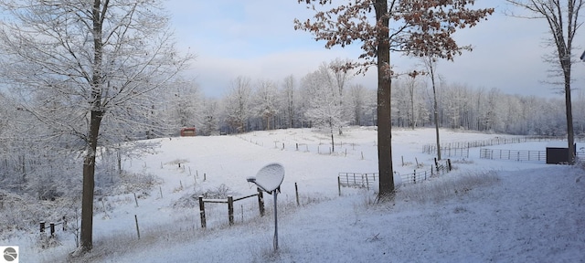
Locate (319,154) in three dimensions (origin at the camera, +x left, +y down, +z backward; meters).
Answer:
(-3.16, 2.73, -35.19)

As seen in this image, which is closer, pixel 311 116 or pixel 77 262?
pixel 77 262

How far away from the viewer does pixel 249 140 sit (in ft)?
171

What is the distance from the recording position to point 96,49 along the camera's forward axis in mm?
8500

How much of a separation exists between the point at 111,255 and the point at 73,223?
912 cm

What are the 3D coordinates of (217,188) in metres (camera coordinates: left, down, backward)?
(5.29, 4.01, -21.09)

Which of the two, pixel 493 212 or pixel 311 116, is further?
pixel 311 116

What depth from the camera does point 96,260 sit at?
339 inches

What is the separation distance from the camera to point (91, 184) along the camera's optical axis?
29.9 ft

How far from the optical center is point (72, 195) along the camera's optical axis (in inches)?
803

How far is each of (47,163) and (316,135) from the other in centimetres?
4762

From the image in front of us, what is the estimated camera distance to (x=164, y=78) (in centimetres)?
901

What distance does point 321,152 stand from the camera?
36.4 metres

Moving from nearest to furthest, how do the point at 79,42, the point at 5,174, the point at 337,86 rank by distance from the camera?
the point at 79,42 < the point at 5,174 < the point at 337,86

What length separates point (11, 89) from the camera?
7867mm

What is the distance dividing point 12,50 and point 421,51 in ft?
36.3

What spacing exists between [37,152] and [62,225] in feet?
29.4

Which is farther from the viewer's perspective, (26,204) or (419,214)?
(26,204)

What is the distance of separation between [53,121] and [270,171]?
6277mm

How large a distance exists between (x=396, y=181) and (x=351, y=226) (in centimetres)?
659

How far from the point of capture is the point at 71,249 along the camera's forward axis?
10398mm

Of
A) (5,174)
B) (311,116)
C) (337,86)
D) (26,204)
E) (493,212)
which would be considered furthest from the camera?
(337,86)

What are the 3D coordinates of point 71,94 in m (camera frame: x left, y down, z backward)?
(6.00, -1.01, -8.18)
